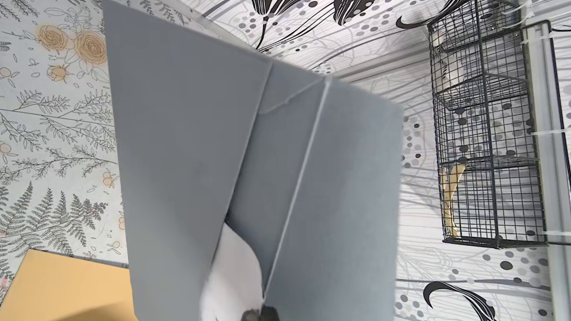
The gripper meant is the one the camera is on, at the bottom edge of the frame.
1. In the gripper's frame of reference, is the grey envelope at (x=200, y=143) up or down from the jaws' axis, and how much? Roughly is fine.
up by 0.05 m
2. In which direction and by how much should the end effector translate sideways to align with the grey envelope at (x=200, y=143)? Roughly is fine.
left by 0.02 m
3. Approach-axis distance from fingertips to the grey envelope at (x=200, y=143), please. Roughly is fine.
approximately 0.03 m
